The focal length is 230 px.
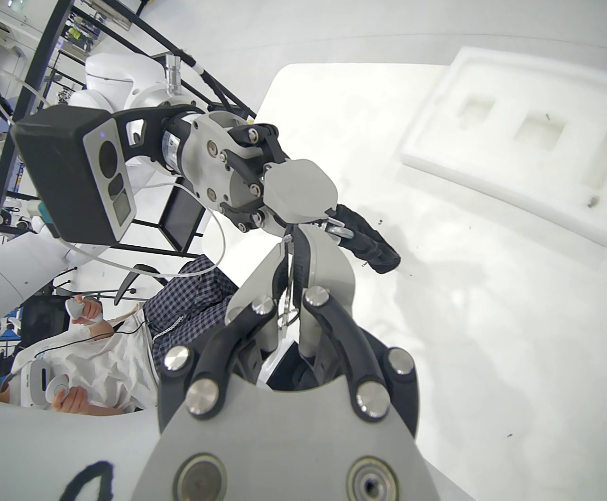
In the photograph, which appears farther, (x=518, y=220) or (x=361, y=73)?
(x=361, y=73)

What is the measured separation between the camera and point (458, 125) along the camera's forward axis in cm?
33.0

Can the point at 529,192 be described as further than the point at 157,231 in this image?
No

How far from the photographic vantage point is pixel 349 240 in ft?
0.55

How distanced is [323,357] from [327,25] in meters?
1.97

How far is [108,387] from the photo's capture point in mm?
690

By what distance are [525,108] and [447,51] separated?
101.6cm

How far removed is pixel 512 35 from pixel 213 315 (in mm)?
1614

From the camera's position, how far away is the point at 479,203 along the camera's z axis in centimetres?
32.7

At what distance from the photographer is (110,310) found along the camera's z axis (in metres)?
2.23

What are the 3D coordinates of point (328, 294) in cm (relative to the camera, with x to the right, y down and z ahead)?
(1.4, 2.0, 8.6)

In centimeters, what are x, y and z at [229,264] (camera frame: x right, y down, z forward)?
(-17.3, 5.7, 62.0)

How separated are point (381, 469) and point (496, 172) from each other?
390 mm

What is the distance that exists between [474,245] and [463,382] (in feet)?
0.65

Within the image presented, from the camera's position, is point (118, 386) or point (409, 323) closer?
point (409, 323)

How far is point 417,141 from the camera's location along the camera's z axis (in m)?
0.36

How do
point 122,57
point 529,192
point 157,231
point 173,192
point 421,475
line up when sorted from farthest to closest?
point 157,231 > point 173,192 > point 529,192 > point 122,57 > point 421,475

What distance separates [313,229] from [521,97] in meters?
0.42

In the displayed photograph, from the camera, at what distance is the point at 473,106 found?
323 mm

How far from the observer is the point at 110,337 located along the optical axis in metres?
0.81

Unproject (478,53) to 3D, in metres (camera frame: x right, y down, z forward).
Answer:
(0.294, -0.297, 0.314)

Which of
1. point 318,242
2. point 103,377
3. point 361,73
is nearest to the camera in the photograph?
point 318,242

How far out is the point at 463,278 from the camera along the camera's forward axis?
0.33 metres
